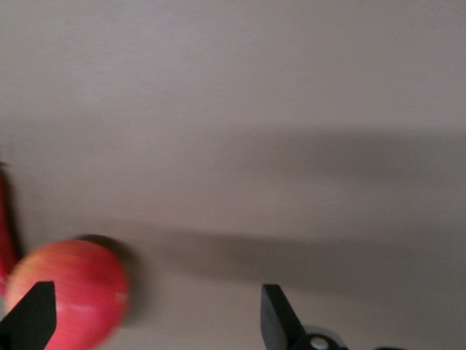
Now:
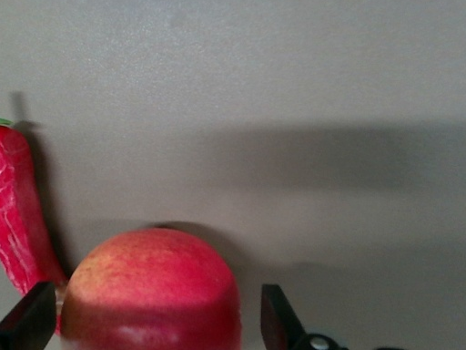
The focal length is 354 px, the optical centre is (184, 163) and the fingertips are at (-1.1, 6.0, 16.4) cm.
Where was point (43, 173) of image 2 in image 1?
[8, 196]
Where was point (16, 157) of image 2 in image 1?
out of view
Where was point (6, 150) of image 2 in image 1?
out of view
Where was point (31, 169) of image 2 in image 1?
out of view
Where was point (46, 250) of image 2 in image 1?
[8, 249]
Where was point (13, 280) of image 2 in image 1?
out of view
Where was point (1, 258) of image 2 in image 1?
out of view
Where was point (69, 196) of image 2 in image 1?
[27, 211]
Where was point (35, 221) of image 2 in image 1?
[0, 229]
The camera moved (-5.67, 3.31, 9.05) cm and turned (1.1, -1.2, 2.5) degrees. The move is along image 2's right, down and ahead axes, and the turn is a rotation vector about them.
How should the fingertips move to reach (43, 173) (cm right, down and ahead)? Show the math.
Same point in image 1: (8, 196)
Lens distortion: small
Without the rotation = (8, 196) rotated by (-1.1, 1.2, -2.5) degrees = (19, 210)
Parallax in y = 210 - 173 = 37 px
Pixels from centre = 210 - 163 = 47 px
Depth = (focal length × move down - pixels from centre × move ahead) / parallax = (354 × 3.31 - 47 × 9.05) / 37 = (1171.74 - 425.35) / 37 = 746.39 / 37 = 20.2 cm
Right of the camera = (x - centre x) × depth / focal length = (43 - 184) × 20.2 / 354 = -8.0 cm
Down from the camera = (y - centre y) × depth / focal length = (173 - 163) × 20.2 / 354 = 0.6 cm
Offset = (right, down, depth) - fingertips = (-8.0, 0.6, 20.2) - (-1.1, 6.0, 16.4) = (-6.9, -5.4, 3.8) cm
If I closed now, would that point be between the fingertips? no
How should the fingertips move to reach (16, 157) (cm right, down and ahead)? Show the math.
Same point in image 1: out of view, so can't triangulate
Estimated depth ≈ 17.9 cm
Right of the camera = (x - centre x) × depth / focal length = (16 - 184) × 17.9 / 354 = -8.5 cm
Down from the camera = (y - centre y) × depth / focal length = (157 - 163) × 17.9 / 354 = -0.3 cm
Offset = (right, down, depth) - fingertips = (-8.5, -0.3, 17.9) - (-1.1, 6.0, 16.4) = (-7.4, -6.3, 1.5) cm
If I closed now, would that point be between the fingertips? no
